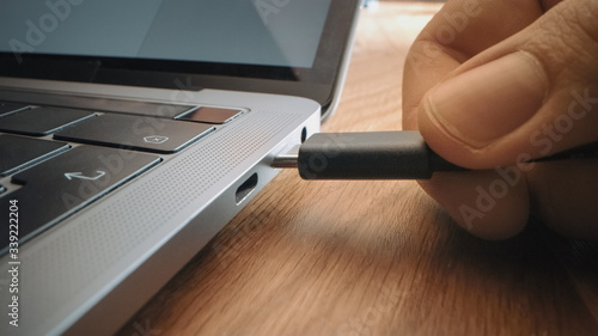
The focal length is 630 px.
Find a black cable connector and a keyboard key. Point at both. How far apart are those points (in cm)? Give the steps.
Black cable connector: at (365, 157), depth: about 8.6 cm
Keyboard key: at (136, 133), depth: about 10.5 cm
Offset in the image plane: about 3.6 cm
Depth offset = 10.5 - 8.6 = 1.9 cm
Straight-line distance = sqrt(offset in the image plane^2 + depth offset^2) = sqrt(3.6^2 + 1.9^2) = 4.1 cm
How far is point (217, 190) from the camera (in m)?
0.086
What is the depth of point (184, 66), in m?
0.140
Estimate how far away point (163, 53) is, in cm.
14.2
